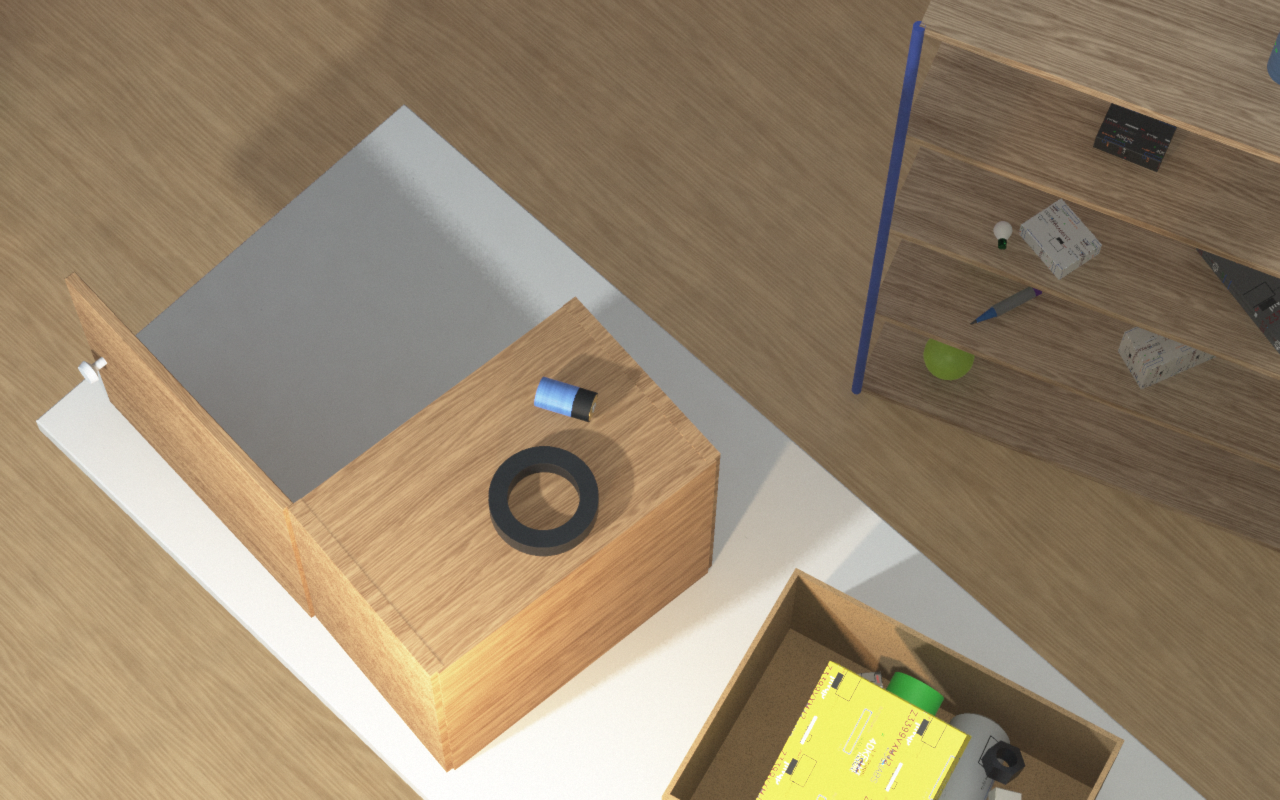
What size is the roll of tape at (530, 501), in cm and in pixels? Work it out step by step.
Actual span ≈ 11.5 cm
Endpoints: (488, 501), (598, 501)
Span in pixels = 598 - 488 = 110 px
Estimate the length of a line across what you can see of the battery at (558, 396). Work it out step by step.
Actual span ≈ 6.3 cm
Endpoints: (537, 390), (594, 407)
Span in pixels = √((594 - 537)² + (407 - 390)²) = 59 px
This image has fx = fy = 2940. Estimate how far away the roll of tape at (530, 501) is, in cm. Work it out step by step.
Depth = focal length · actual span / span in pixels = 2940 · 11.5 / 110 = 307.4 cm
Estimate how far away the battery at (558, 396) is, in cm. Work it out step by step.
Depth = focal length · actual span / span in pixels = 2940 · 6.3 / 59 = 313.9 cm
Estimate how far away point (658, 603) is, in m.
3.367
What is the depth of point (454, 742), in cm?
322.9
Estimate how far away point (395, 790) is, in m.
4.257
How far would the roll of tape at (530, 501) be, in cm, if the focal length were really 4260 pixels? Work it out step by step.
Depth = focal length · actual span / span in pixels = 4260 · 11.5 / 110 = 445.4 cm
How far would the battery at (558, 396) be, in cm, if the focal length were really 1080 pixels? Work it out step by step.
Depth = focal length · actual span / span in pixels = 1080 · 6.3 / 59 = 115.3 cm
